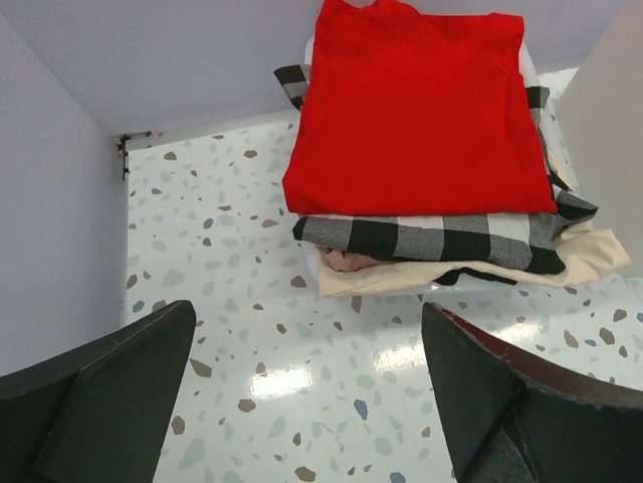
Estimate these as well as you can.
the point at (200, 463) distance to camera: 40 cm
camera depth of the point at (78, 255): 46 cm
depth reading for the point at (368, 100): 44 cm
